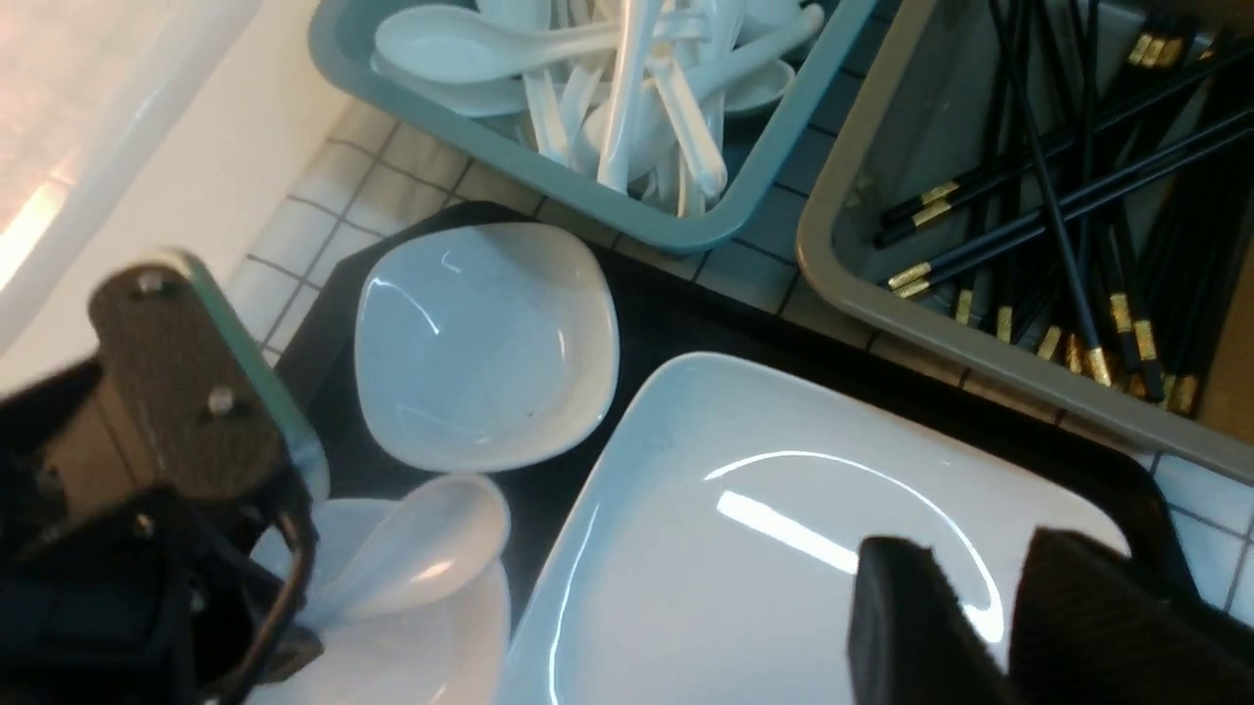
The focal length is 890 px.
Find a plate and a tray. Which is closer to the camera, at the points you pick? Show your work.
Plate: pixel (784, 547), depth ~ 40.9 cm
Tray: pixel (665, 305), depth ~ 45.1 cm
Compare the depths: 40.9 < 45.1
Closer to the camera: plate
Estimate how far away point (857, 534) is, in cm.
40.8
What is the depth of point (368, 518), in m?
0.42
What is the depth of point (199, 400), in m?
0.21
